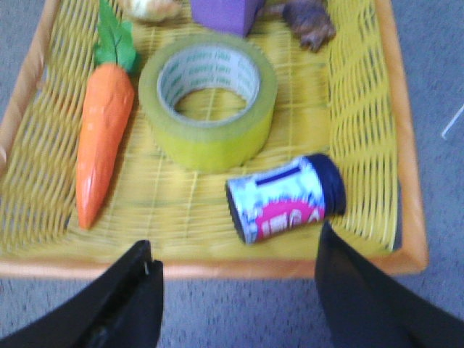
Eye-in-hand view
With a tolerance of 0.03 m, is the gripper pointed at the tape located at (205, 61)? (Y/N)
N.
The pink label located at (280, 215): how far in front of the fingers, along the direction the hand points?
0.116 m ahead.
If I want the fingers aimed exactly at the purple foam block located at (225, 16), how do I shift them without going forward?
Adjust 0.010 m left and 0.084 m up.
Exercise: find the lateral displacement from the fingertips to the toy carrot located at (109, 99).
For the toy carrot located at (109, 99): 0.107 m left.
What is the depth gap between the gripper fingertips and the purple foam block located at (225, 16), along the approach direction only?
That'd be 0.276 m.
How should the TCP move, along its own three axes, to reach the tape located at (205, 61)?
The fingertips will meet the tape located at (205, 61) after a gripper-frame move of 0.026 m left, 0.046 m up and 0.232 m forward.
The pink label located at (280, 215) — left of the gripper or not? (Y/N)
N.
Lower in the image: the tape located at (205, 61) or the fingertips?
The fingertips are lower in the image.
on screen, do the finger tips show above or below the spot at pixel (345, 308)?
The finger tips appear above the spot at pixel (345, 308) in the photo.
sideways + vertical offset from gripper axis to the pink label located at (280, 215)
The sideways and vertical offset from the gripper's axis to the pink label located at (280, 215) is 0.031 m right and 0.046 m down.
